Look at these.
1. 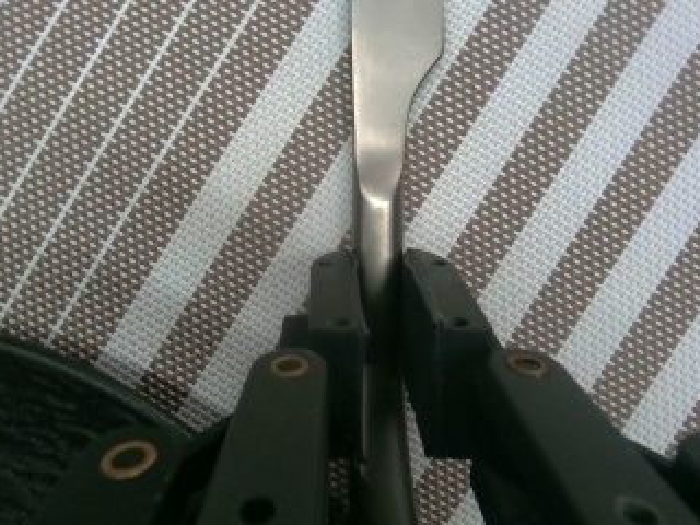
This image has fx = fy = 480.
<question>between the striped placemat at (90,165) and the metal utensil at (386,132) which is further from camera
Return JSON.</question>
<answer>{"value": "striped placemat"}</answer>
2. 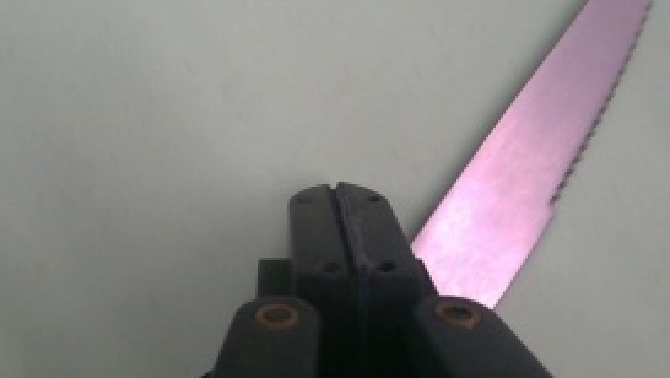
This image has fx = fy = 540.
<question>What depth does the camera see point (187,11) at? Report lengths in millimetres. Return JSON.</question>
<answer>{"value_mm": 117}</answer>
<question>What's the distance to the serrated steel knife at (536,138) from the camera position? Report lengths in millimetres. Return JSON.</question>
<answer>{"value_mm": 117}</answer>
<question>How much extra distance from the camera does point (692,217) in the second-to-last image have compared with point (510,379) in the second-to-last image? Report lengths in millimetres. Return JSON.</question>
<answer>{"value_mm": 47}</answer>
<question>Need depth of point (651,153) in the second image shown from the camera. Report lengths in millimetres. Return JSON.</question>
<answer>{"value_mm": 118}</answer>
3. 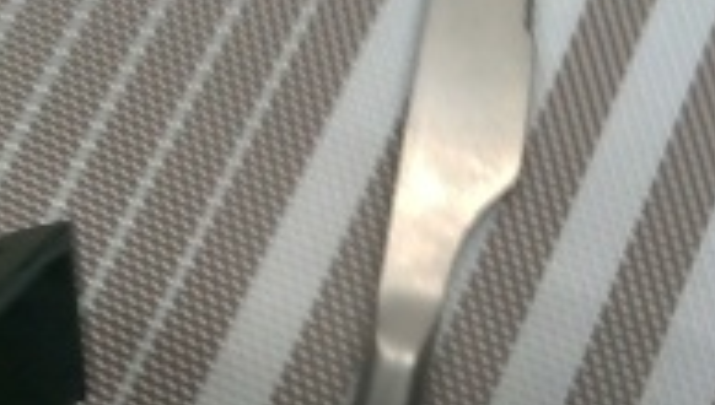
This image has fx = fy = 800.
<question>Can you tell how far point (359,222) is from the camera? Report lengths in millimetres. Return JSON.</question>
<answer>{"value_mm": 141}</answer>
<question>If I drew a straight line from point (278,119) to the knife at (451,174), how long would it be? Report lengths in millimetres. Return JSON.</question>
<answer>{"value_mm": 32}</answer>
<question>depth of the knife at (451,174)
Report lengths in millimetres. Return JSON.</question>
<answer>{"value_mm": 141}</answer>
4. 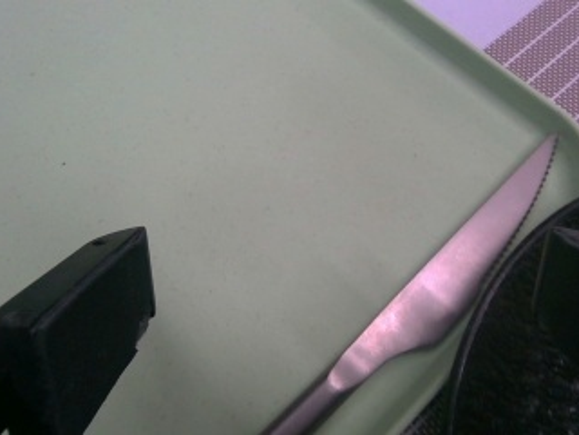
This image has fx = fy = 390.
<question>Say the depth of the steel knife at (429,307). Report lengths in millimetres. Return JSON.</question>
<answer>{"value_mm": 137}</answer>
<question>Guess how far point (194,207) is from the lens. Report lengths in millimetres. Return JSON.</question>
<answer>{"value_mm": 158}</answer>
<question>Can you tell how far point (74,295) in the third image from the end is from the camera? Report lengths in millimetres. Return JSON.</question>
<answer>{"value_mm": 108}</answer>
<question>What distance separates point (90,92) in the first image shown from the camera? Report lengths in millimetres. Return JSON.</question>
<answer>{"value_mm": 108}</answer>
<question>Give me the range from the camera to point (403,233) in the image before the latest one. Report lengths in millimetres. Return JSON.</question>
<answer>{"value_mm": 139}</answer>
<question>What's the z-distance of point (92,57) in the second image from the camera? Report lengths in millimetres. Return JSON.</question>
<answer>{"value_mm": 115}</answer>
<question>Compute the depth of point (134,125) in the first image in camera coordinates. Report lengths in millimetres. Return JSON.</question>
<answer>{"value_mm": 108}</answer>
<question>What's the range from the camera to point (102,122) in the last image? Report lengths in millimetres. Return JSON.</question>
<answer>{"value_mm": 174}</answer>
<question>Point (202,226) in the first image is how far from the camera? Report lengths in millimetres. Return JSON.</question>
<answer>{"value_mm": 110}</answer>
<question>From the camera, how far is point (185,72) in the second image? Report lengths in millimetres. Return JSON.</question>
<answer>{"value_mm": 115}</answer>
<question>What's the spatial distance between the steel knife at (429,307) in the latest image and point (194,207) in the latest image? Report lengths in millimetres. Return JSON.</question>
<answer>{"value_mm": 96}</answer>
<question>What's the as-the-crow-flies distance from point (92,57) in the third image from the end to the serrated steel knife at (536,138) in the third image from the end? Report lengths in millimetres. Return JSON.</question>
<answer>{"value_mm": 98}</answer>
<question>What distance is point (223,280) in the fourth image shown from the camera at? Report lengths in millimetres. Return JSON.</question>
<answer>{"value_mm": 147}</answer>
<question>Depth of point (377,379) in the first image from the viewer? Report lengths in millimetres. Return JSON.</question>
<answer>{"value_mm": 94}</answer>
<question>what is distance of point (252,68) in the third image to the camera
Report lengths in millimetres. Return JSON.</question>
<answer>{"value_mm": 146}</answer>
